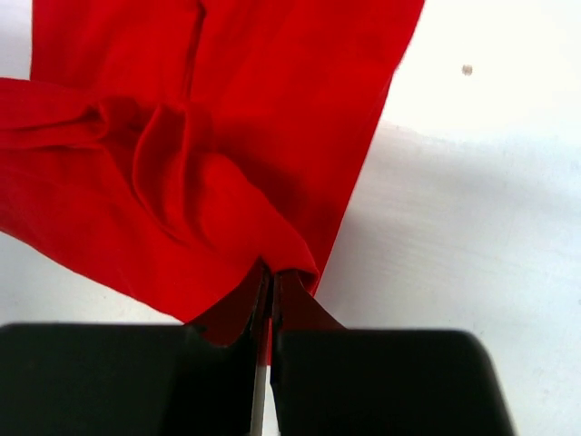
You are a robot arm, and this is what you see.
1. Let me know the depth of the point at <312, 189>. Measure in millimetres.
Roughly 215 mm.
2. How far is the point at <112, 186> from the point at <300, 114>, in millimetres?
I get 114 mm.
3. Does the point at <112, 186> lie farther from the camera than the point at <524, 410>? Yes or no?
No.
4. How far are the point at <141, 114> and the point at <566, 153> from each other, in millimetres?
That's roughly 231 mm.
